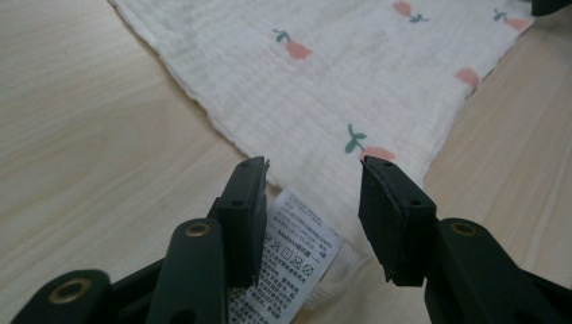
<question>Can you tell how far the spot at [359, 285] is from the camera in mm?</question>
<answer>118</answer>
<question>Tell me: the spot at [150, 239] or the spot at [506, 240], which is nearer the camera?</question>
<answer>spot at [150, 239]</answer>
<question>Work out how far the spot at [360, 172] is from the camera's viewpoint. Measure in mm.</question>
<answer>143</answer>
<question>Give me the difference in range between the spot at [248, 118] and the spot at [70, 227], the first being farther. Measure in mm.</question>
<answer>37</answer>
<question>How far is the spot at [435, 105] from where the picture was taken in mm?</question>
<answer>174</answer>
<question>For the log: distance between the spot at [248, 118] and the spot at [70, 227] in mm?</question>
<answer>86</answer>
